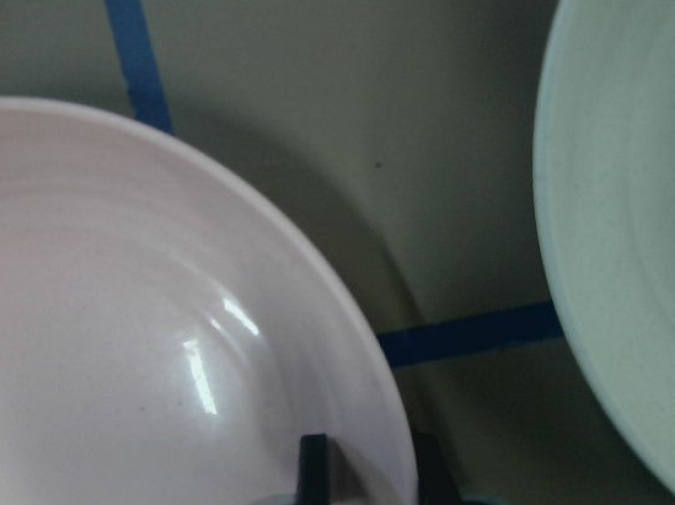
Checking: how far is the point at (619, 76) from my camera right now? Give it in meters. The point at (619, 76) sits about 0.126m away.
Checking: how far is the point at (557, 165) from my camera right now? Give it in meters. The point at (557, 165) sits about 0.119m away.
Checking: how far is the point at (160, 481) from my camera right now? Give it in meters. The point at (160, 481) sits about 0.155m away.
Checking: how far is the point at (589, 22) from my camera right now? Give it in meters. The point at (589, 22) sits about 0.117m away.
